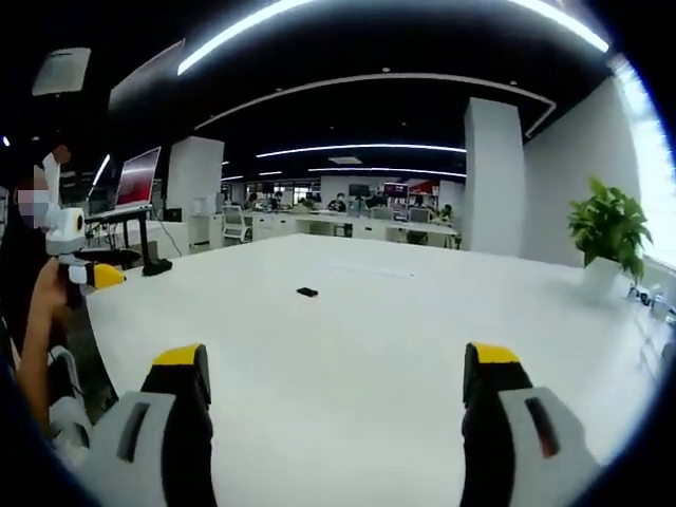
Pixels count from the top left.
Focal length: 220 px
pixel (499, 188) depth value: 7.0 ft
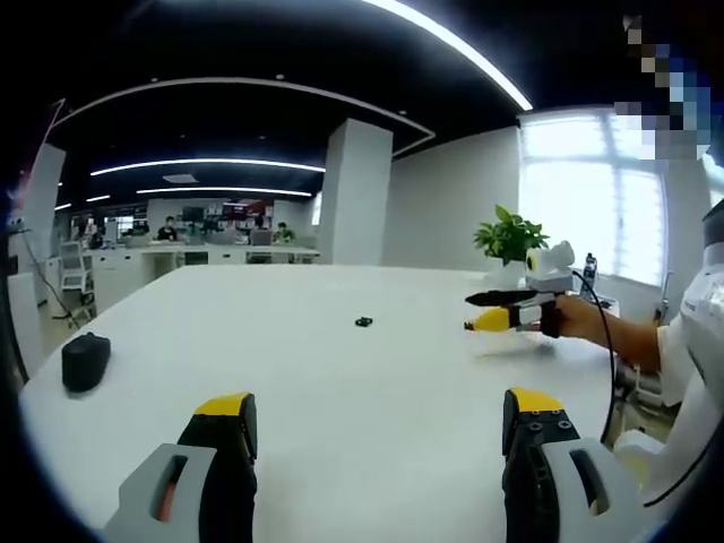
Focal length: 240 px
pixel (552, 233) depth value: 6.2 ft
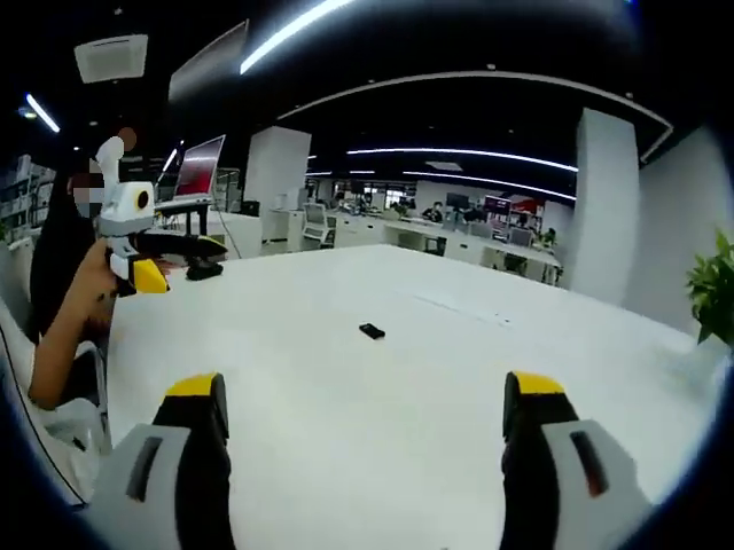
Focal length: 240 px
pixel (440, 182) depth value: 15.6 ft
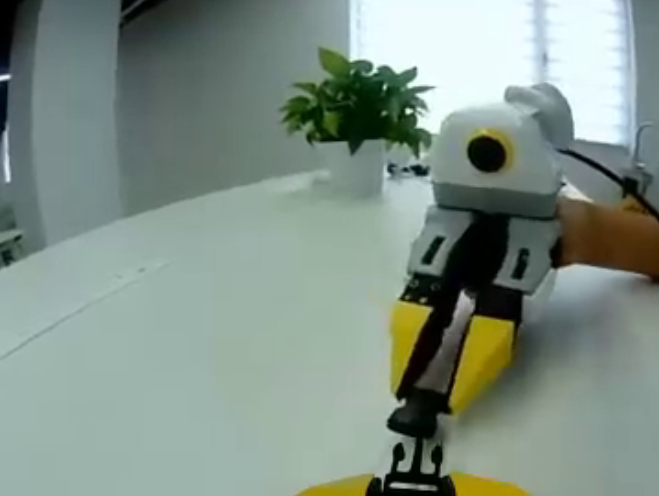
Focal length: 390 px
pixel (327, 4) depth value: 7.4 ft
